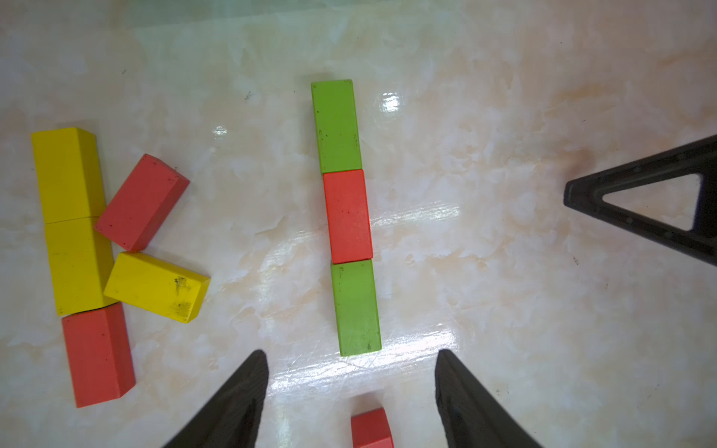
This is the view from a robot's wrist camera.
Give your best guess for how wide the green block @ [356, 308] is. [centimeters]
2.9 cm.
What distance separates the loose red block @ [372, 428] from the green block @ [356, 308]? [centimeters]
8.8 cm.
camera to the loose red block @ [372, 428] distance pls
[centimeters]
18.4 cm.
